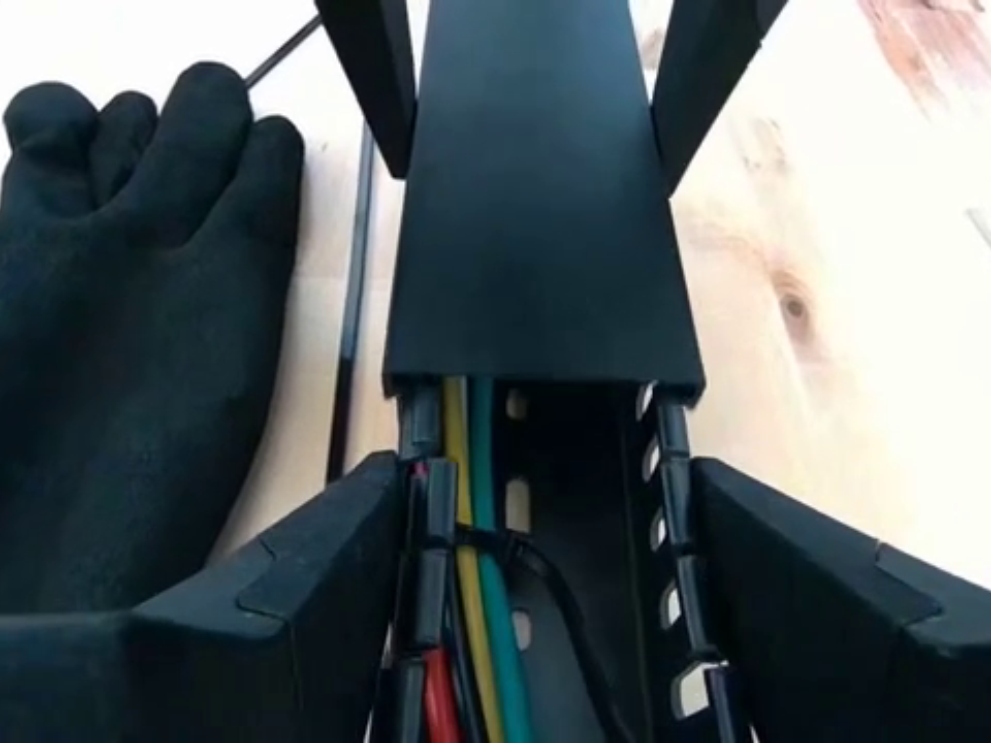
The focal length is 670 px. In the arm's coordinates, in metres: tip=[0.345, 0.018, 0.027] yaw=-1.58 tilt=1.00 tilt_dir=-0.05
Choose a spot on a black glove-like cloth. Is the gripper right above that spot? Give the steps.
Black glove-like cloth: pixel (54, 353)
Going straight down, the gripper lands at: (542, 540)
Error right in the image ≈ -0.099 m
Error up in the image ≈ 0.034 m
Image right, in the arm's axes = (cos(yaw), sin(yaw)) = (cos(-1.58), sin(-1.58)) = (-0.009, -1.000)
Image up, in the arm's axes = (-sin(yaw), cos(yaw)) = (1.000, -0.009)
Move = error right × image right + error up × image up = -0.099 × (-0.009, -1.000) + 0.034 × (1.000, -0.009) = (0.035, 0.099) m
Target = tip + move = (0.345, 0.018) + (0.035, 0.099) = (0.380, 0.117) m
Length of the move = √(0.035² + 0.099²) = 0.105 m
Lined up (within 0.02 m)? 0.105 ≥ 0.02, so no
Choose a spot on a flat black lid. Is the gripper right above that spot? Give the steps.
Flat black lid: pixel (537, 197)
Going straight down, the gripper lands at: (542, 540)
Error right in the image ≈ -0.003 m
Error up in the image ≈ 0.048 m
Image right, in the arm's axes = (cos(yaw), sin(yaw)) = (cos(-1.58), sin(-1.58)) = (-0.009, -1.000)
Image up, in the arm's axes = (-sin(yaw), cos(yaw)) = (1.000, -0.009)
Move = error right × image right + error up × image up = -0.003 × (-0.009, -1.000) + 0.048 × (1.000, -0.009) = (0.048, 0.003) m
Target = tip + move = (0.345, 0.018) + (0.048, 0.003) = (0.393, 0.021) m
Length of the move = √(0.048² + 0.003²) = 0.048 m
Lined up (within 0.02 m)? 0.048 ≥ 0.02, so no
